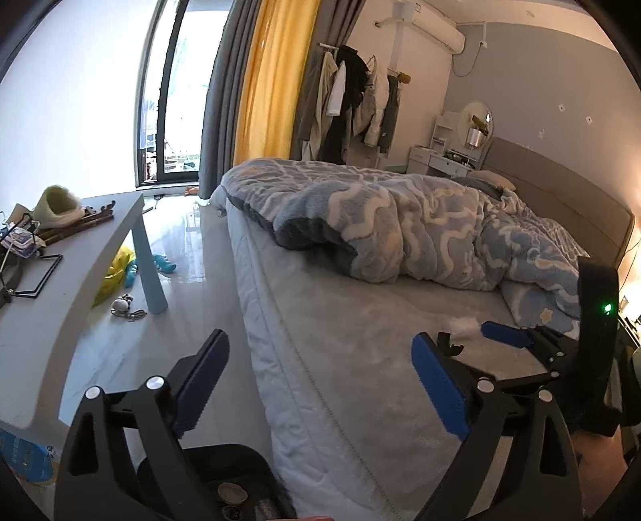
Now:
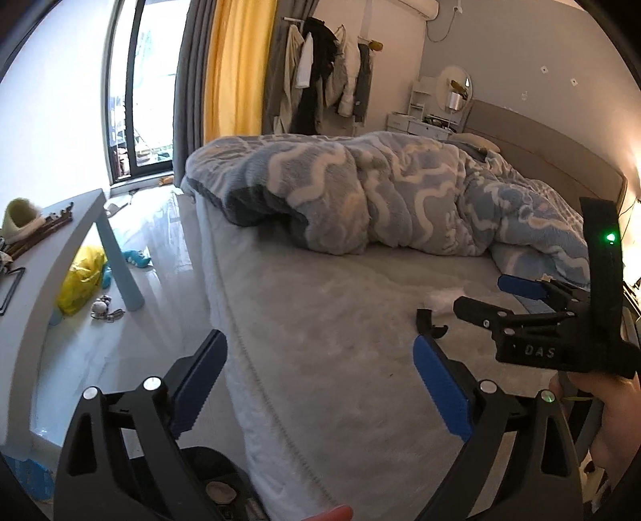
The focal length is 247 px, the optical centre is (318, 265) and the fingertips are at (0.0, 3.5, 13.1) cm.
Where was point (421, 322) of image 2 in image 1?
[441, 343]
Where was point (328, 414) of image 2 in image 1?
[373, 408]
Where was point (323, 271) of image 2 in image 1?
[363, 295]
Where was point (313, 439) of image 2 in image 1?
[360, 428]
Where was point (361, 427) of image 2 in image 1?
[398, 418]
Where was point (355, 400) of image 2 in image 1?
[394, 398]
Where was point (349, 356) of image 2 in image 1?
[388, 364]
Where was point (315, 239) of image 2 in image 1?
[358, 269]
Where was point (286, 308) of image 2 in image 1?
[336, 325]
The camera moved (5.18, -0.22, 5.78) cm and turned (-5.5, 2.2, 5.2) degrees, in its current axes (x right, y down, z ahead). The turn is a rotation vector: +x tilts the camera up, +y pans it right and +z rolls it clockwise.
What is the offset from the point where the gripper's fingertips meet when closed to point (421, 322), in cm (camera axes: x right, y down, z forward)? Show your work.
Same point in image 1: (441, 343)
Lens distortion: too large to triangulate
Estimated depth ~ 26.5 cm
Right of the camera ~ 12.0 cm
Down from the camera ~ 6.7 cm
From the fingertips = (right, down, depth) - fingertips = (12.0, 6.7, 26.5) - (0.0, 3.5, 13.1) = (12.0, 3.2, 13.4) cm
Between the fingers? no
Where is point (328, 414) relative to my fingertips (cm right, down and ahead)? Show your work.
Same point in image 1: (373, 408)
Lens distortion: too large to triangulate
Estimated depth ~ 17.6 cm
Right of the camera ~ 0.8 cm
Down from the camera ~ 12.2 cm
From the fingertips = (right, down, depth) - fingertips = (0.8, 12.2, 17.6) - (0.0, 3.5, 13.1) = (0.8, 8.7, 4.5) cm
Between the fingers? no
